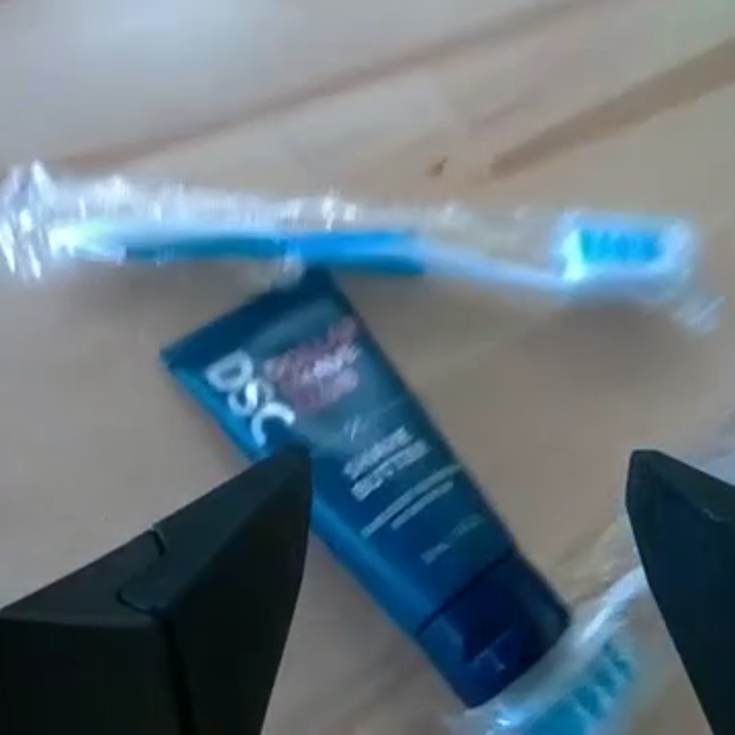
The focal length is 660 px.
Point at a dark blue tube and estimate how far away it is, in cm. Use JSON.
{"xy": [288, 374], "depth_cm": 15.5}
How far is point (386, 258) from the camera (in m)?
0.17
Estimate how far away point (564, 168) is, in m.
0.21
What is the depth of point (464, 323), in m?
0.18
